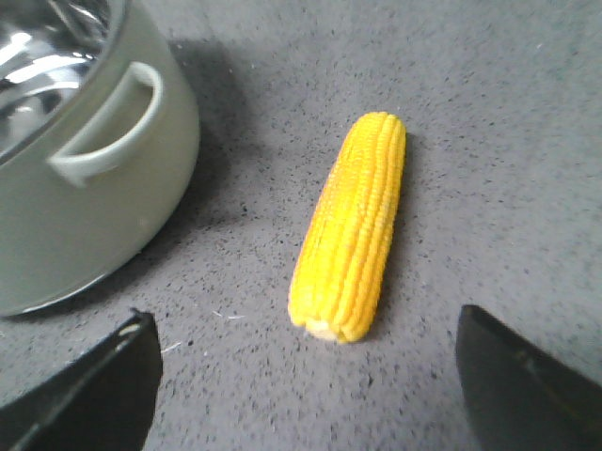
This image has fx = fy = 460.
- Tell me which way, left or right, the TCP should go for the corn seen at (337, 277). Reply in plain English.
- Confirmed: right.
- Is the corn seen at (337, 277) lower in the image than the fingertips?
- No.
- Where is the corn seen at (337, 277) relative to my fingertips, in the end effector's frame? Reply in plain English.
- It's 19 millimeters right, 48 millimeters down and 123 millimeters forward.
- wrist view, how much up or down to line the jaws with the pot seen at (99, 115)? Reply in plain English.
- It's 36 millimeters up.
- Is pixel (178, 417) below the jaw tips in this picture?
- Yes.
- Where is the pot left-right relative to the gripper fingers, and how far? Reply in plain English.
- 103 millimeters left, approximately.
